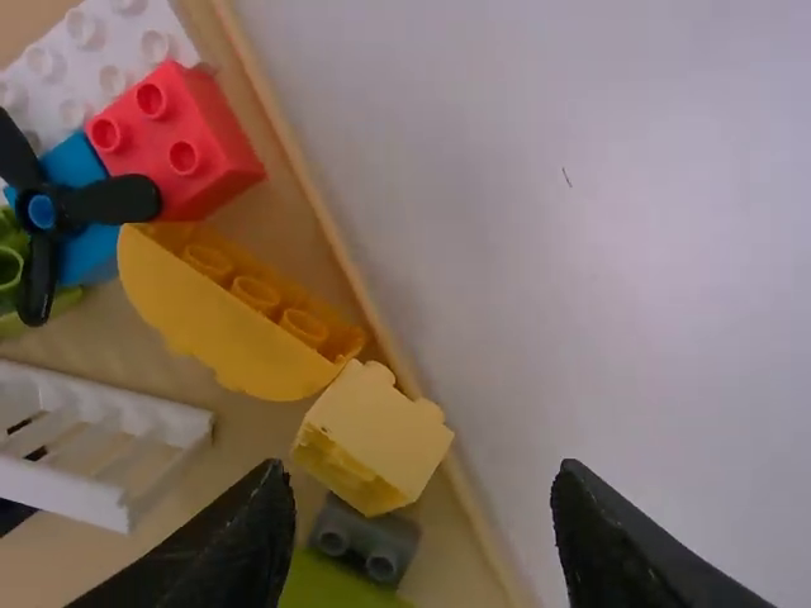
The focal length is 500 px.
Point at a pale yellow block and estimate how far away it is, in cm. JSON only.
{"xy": [378, 437], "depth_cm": 11.8}
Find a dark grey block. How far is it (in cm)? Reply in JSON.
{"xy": [364, 538], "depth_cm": 14.2}
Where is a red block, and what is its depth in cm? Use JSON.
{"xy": [179, 141], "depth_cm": 12.3}
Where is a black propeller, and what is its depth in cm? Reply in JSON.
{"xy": [95, 204], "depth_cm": 12.7}
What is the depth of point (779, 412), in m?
0.132
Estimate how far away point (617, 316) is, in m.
0.135
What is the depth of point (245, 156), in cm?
13.6
